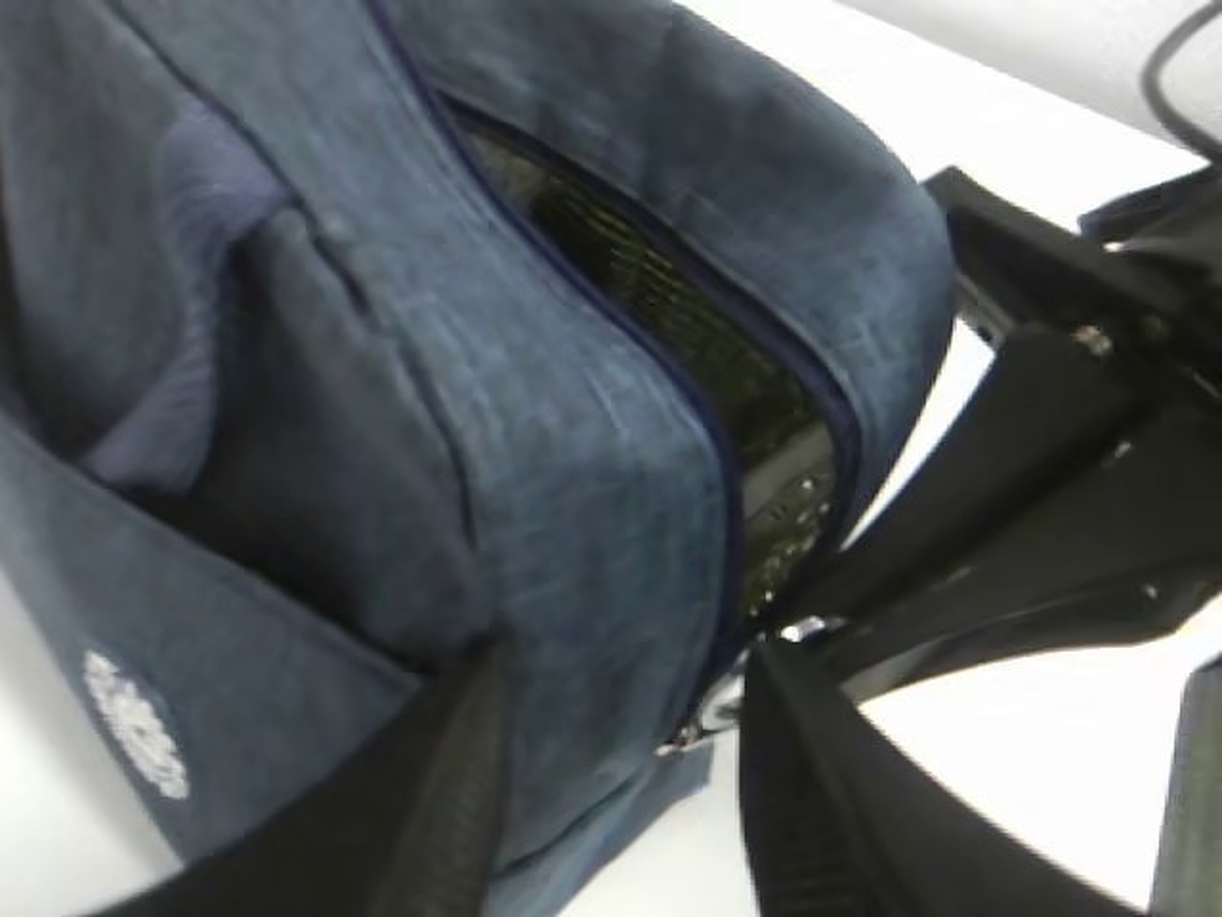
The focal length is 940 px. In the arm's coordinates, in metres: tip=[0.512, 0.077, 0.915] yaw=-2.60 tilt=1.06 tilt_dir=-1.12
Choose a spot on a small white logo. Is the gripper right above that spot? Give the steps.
Small white logo: pixel (128, 715)
Going straight down, the gripper lands at: (603, 767)
Gap right in the image ≈ -0.083 m
Gap up in the image ≈ 0.022 m
Image right, in the arm's axes = (cos(yaw), sin(yaw)) = (cos(-2.60), sin(-2.60)) = (-0.857, -0.516)
Image up, in the arm's axes = (-sin(yaw), cos(yaw)) = (0.516, -0.857)
Move = gap right × image right + gap up × image up = -0.083 × (-0.857, -0.516) + 0.022 × (0.516, -0.857) = (0.082, 0.024) m
Goal = tip + move = (0.512, 0.077) + (0.082, 0.024) = (0.594, 0.101) m
Distance to move = √(0.082² + 0.024²) = 0.085 m
Lined up (within 0.02 m)? 0.085 ≥ 0.02, so no
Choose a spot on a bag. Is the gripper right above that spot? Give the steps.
Bag: pixel (440, 323)
Going straight down, the gripper lands at: (603, 767)
Gap right in the image ≈ -0.029 m
Gap up in the image ≈ 0.034 m
Image right, in the arm's axes = (cos(yaw), sin(yaw)) = (cos(-2.60), sin(-2.60)) = (-0.857, -0.516)
Image up, in the arm's axes = (-sin(yaw), cos(yaw)) = (0.516, -0.857)
Move = gap right × image right + gap up × image up = -0.029 × (-0.857, -0.516) + 0.034 × (0.516, -0.857) = (0.042, -0.014) m
Goal = tip + move = (0.512, 0.077) + (0.042, -0.014) = (0.554, 0.063) m
Distance to move = √(0.042² + (-0.014)²) = 0.044 m
Lined up (within 0.02 m)? 0.044 ≥ 0.02, so no
